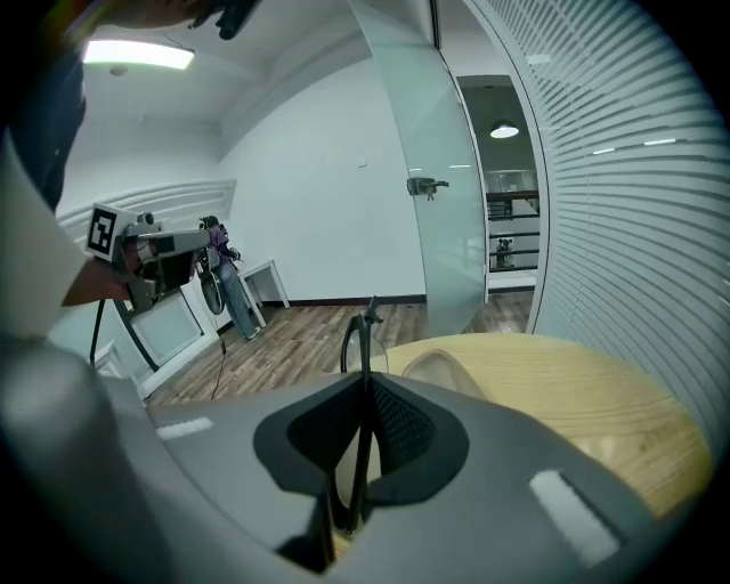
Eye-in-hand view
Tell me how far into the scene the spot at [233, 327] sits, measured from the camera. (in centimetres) Depth: 223.2 cm.
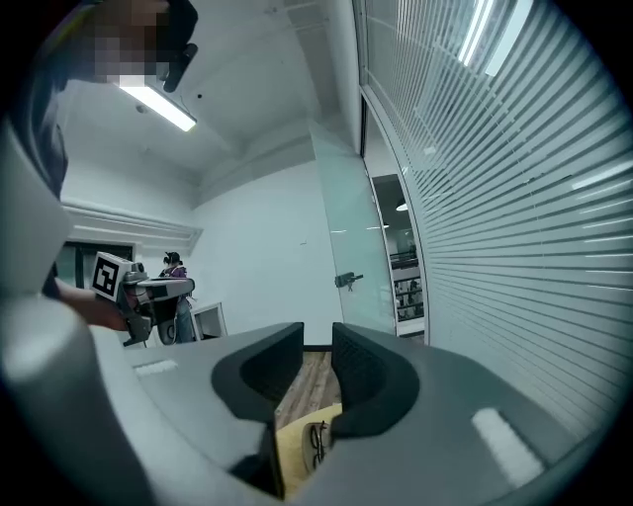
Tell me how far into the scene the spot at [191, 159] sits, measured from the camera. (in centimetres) Depth: 204.2 cm.
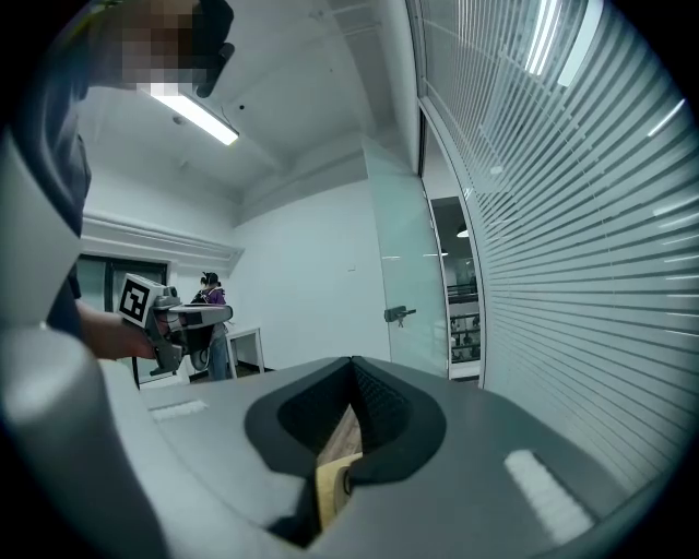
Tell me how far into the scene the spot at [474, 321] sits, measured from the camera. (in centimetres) Depth: 160.2 cm.
